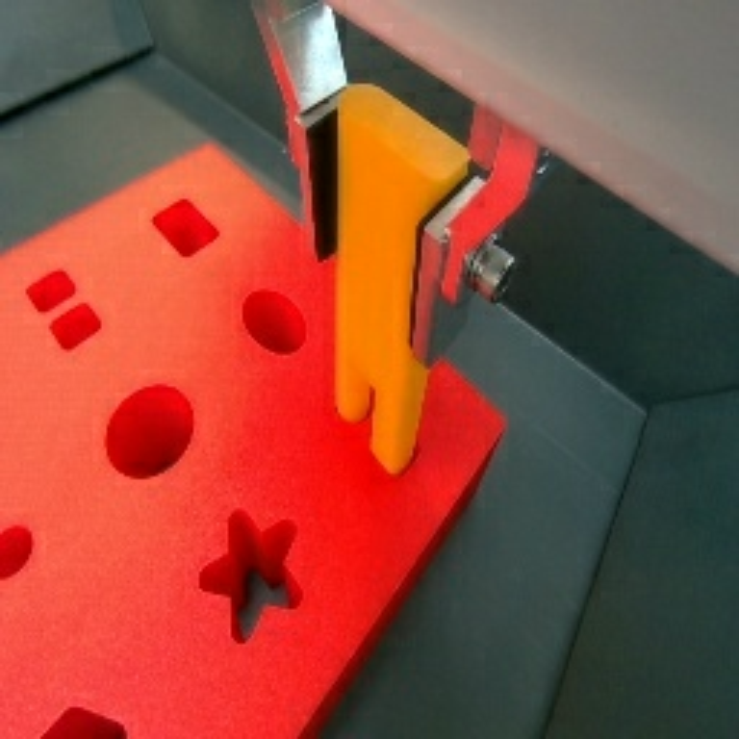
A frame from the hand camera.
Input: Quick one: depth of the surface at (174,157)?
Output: 36.6 cm or so.
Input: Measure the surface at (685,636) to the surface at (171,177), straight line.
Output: Around 31.9 cm.
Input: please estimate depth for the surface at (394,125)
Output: Close to 12.1 cm.
